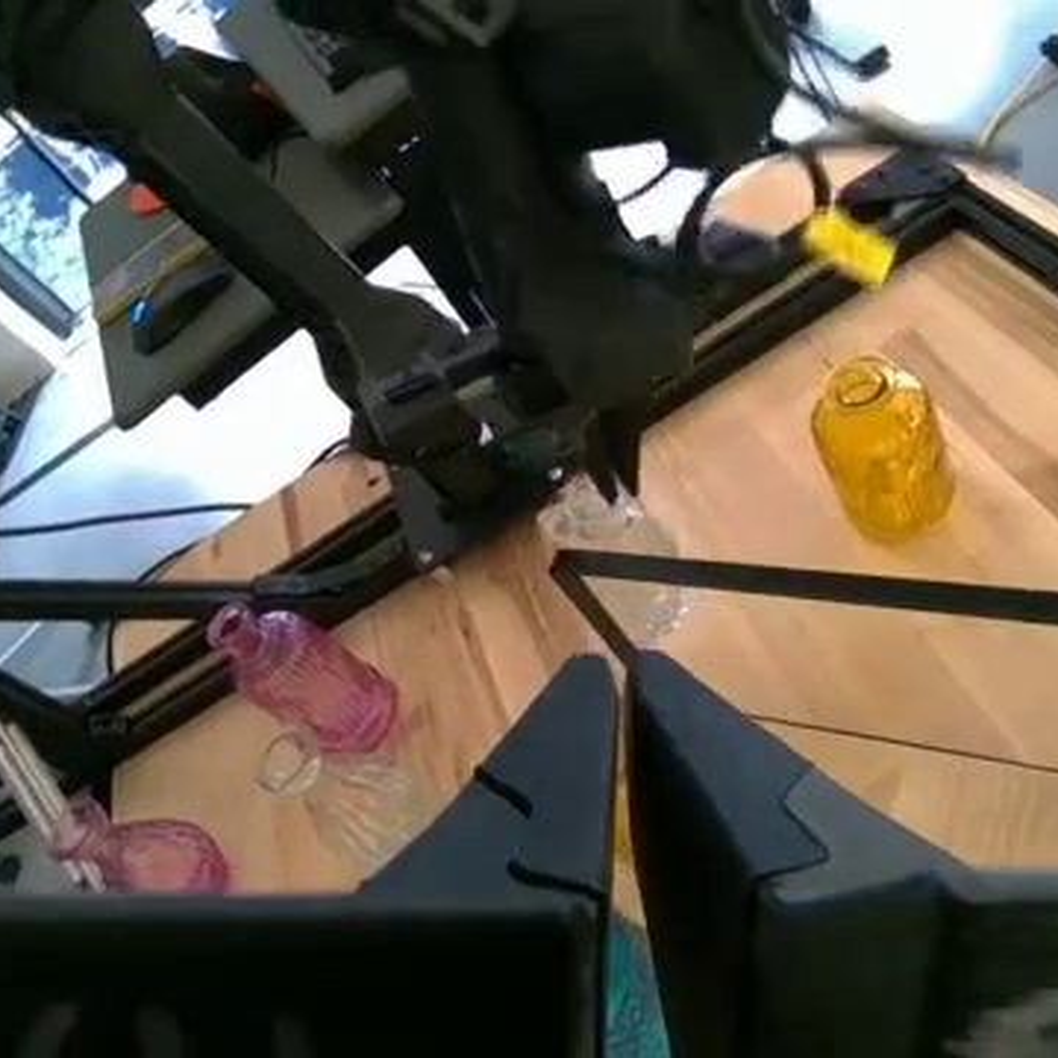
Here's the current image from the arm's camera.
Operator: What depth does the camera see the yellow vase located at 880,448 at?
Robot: 46.7 centimetres, roughly.
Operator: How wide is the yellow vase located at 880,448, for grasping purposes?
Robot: 5.7 centimetres or so.
